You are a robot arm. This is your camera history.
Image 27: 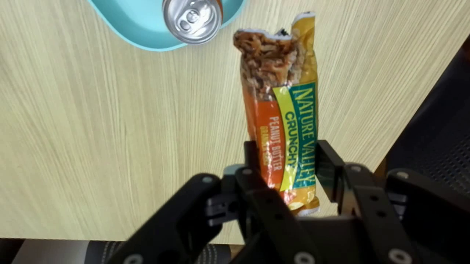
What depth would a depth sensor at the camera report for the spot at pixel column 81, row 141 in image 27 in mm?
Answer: From the lens, the spot at pixel column 81, row 141 in image 27 is about 487 mm away.
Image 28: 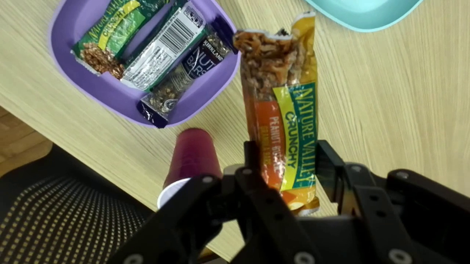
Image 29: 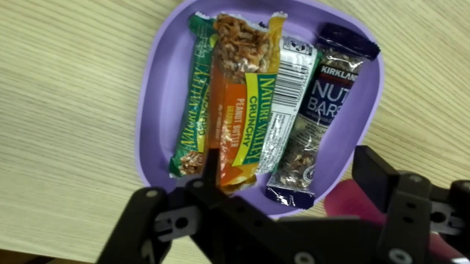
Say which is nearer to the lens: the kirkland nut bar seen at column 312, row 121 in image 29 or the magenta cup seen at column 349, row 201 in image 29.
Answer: Between the kirkland nut bar seen at column 312, row 121 in image 29 and the magenta cup seen at column 349, row 201 in image 29, the lens is nearest to the kirkland nut bar.
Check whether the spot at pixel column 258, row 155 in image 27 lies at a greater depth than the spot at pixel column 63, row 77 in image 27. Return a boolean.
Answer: False
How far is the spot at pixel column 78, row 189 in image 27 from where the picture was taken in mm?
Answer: The spot at pixel column 78, row 189 in image 27 sits 576 mm from the camera.
